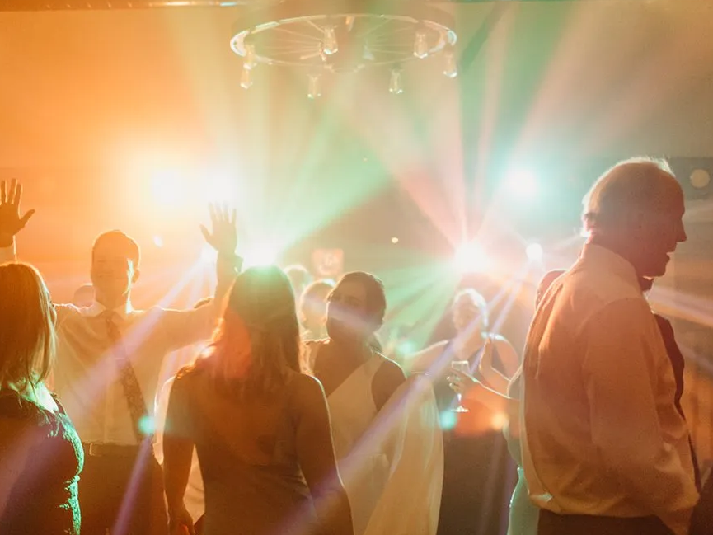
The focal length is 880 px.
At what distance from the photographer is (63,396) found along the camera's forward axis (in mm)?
3399

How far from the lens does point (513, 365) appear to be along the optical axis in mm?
5480

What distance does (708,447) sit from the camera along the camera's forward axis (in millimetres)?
8164

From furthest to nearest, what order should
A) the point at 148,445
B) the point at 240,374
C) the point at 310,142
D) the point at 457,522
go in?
the point at 310,142 → the point at 457,522 → the point at 148,445 → the point at 240,374

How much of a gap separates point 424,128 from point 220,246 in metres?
5.22

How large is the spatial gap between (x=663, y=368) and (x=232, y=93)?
652 centimetres

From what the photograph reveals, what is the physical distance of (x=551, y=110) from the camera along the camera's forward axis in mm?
8086

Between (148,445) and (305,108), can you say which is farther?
(305,108)

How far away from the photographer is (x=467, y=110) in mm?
8101

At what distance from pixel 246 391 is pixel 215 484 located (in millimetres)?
255

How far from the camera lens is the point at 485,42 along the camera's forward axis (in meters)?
8.13

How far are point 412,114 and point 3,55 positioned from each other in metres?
3.82

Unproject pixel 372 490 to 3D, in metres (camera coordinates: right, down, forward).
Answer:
(0.06, 0.85, 3.33)

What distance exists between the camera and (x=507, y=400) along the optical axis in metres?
3.62

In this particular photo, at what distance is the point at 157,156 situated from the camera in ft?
26.6

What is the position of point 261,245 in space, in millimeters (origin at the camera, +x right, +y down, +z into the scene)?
(-886, -205, 8151)

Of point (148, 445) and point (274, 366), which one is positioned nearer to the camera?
point (274, 366)

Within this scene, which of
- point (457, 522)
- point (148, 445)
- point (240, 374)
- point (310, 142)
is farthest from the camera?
point (310, 142)

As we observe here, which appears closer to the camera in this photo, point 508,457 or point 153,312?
point 153,312

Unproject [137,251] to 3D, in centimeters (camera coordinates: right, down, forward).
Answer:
(-87, -7, 343)

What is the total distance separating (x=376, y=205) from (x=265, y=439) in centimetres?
587

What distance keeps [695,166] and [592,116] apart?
1011 millimetres

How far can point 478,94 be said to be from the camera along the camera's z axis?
813 centimetres
